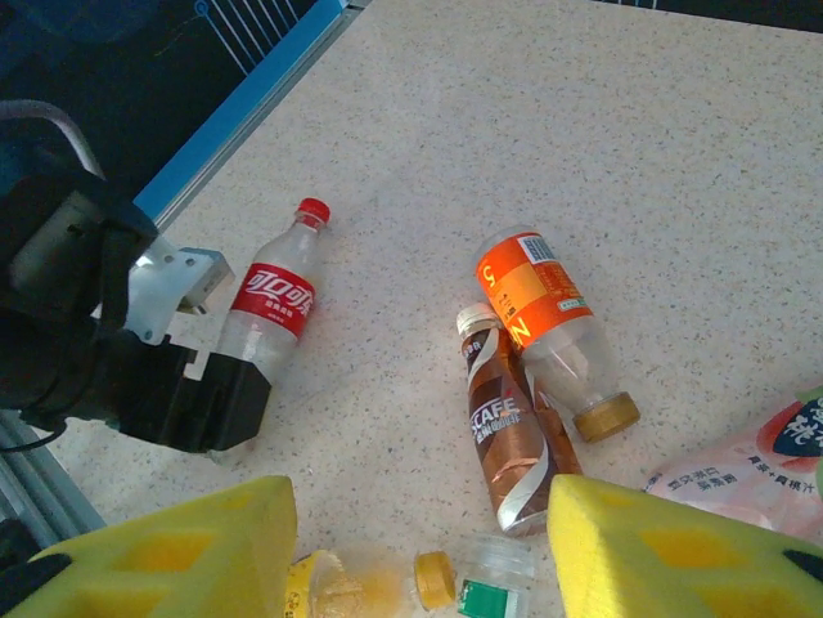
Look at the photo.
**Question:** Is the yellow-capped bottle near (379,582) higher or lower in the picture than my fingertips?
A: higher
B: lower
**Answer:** B

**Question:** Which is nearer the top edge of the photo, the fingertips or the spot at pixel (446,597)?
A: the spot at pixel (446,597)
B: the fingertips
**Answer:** B

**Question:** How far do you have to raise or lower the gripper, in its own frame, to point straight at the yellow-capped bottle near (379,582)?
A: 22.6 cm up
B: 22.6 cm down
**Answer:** B

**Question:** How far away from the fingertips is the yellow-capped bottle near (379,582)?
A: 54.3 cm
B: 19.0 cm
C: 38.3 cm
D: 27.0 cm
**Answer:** D

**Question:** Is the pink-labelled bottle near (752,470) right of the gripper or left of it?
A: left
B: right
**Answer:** B

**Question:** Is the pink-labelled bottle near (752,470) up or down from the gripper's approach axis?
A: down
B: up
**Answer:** A

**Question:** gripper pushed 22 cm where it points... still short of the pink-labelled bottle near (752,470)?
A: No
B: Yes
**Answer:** A

